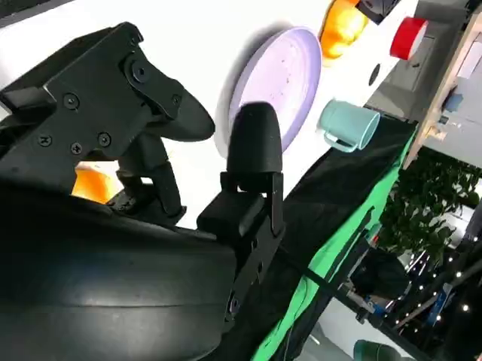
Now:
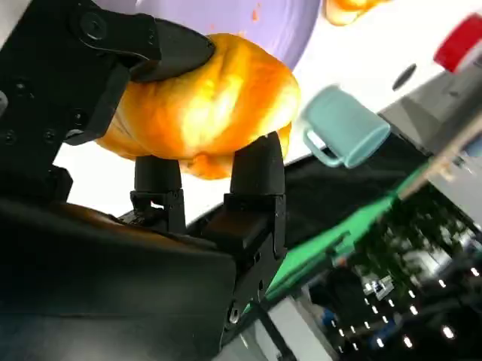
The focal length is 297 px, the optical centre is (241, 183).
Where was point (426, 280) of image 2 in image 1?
[459, 239]
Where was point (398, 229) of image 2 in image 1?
[414, 199]
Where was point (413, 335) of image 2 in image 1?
[467, 300]
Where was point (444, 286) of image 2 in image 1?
[477, 240]
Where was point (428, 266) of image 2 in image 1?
[456, 226]
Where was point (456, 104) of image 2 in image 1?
[421, 72]
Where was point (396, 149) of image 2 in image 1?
[387, 127]
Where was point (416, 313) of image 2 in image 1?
[461, 276]
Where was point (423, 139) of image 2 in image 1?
[405, 112]
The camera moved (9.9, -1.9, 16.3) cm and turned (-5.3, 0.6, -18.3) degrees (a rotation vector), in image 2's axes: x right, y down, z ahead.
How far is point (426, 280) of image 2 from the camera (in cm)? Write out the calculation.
Match in image 1: (459, 239)
Lens distortion: small
Without the rotation = (459, 239) rotated by (5.3, -0.6, 18.3) degrees = (426, 274)
Shift in y = 274 - 280 = -6 px, too small to triangulate
Estimated depth ≈ 402.8 cm
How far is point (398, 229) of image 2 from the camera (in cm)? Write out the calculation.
Match in image 1: (414, 199)
Lens distortion: small
Without the rotation = (414, 199) rotated by (5.3, -0.6, 18.3) degrees = (399, 224)
Shift in y = 224 - 229 = -5 px, too small to triangulate
Estimated depth ≈ 365.2 cm
